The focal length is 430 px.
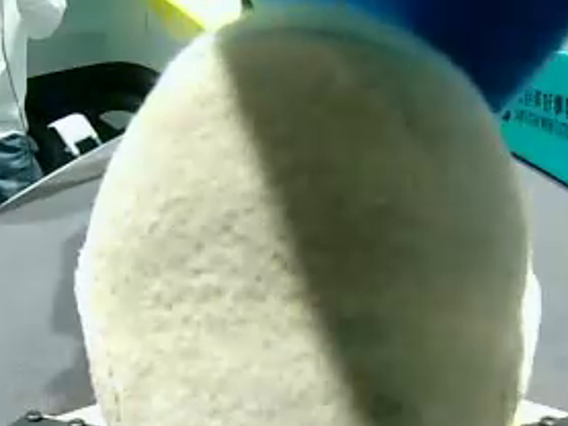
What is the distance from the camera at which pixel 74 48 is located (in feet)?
7.946

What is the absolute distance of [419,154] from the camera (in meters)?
0.045

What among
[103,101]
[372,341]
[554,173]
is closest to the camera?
[372,341]

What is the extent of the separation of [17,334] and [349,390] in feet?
0.717

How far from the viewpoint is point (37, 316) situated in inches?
8.42

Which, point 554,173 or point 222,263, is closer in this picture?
point 222,263

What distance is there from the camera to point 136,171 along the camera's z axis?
0.050 m

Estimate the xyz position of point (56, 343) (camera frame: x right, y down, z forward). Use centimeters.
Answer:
(-11.5, 6.3, 19.0)

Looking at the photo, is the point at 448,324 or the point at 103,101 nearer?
the point at 448,324

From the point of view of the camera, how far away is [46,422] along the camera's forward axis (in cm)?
7.4

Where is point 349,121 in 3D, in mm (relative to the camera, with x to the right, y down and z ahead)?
(7, -10, 45)

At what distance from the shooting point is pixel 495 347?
0.152 feet

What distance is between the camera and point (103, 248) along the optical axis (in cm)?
5.1

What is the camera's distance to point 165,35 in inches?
95.80

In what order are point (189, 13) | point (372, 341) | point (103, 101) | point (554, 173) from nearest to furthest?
1. point (372, 341)
2. point (189, 13)
3. point (554, 173)
4. point (103, 101)

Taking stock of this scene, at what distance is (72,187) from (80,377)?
358 millimetres

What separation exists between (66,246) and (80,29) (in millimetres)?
2668

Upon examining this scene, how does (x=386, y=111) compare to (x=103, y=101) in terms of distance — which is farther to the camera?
(x=103, y=101)

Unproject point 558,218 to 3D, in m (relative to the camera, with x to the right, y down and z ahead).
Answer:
(0.223, 0.001, 0.305)

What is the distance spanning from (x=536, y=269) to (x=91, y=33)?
2835 mm

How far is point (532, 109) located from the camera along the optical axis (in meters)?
0.446

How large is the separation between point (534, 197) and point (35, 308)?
0.405m

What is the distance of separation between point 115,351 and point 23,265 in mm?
286
